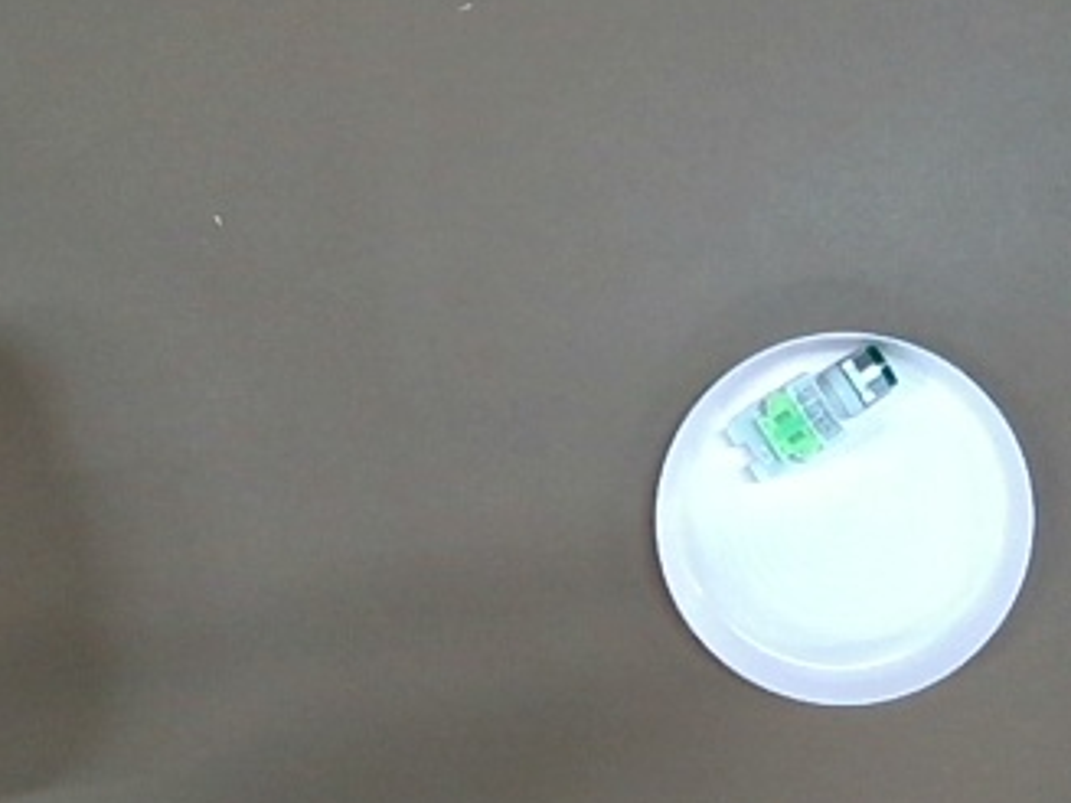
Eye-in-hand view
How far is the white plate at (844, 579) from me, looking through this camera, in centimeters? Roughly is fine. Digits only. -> 64
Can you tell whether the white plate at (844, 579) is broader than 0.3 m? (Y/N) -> N
